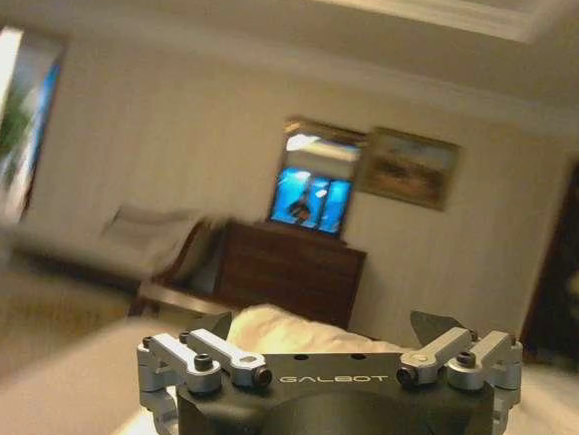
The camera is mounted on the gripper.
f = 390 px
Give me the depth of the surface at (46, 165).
About 147.2 in.

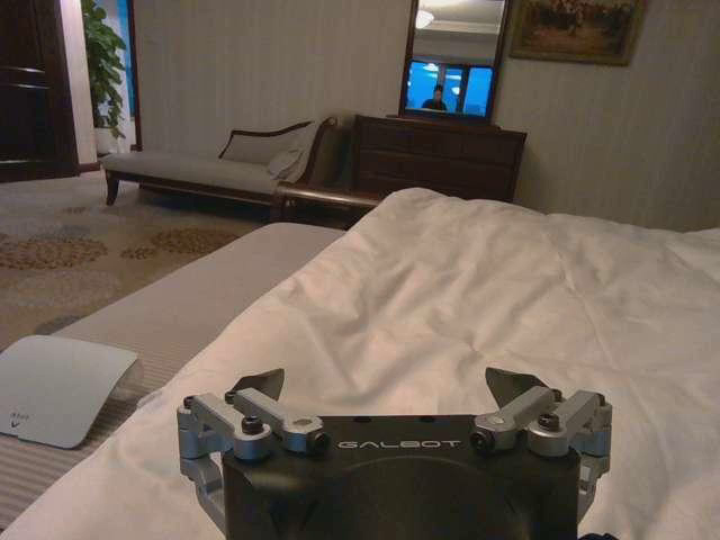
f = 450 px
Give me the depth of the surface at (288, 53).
About 134.1 in.

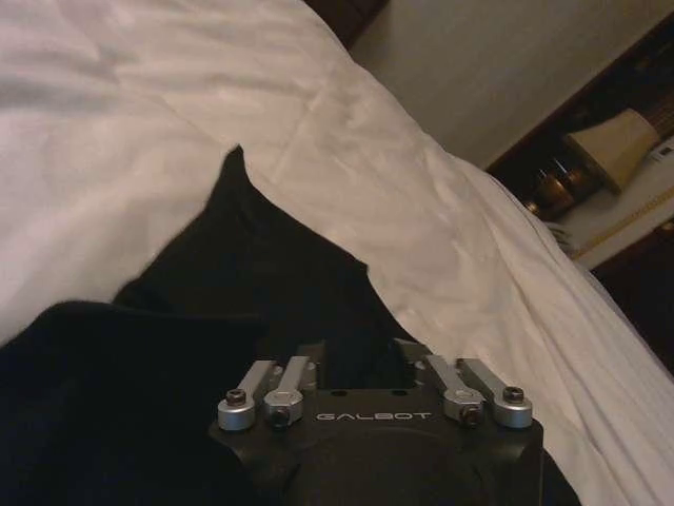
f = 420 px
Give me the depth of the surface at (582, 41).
About 119.7 in.

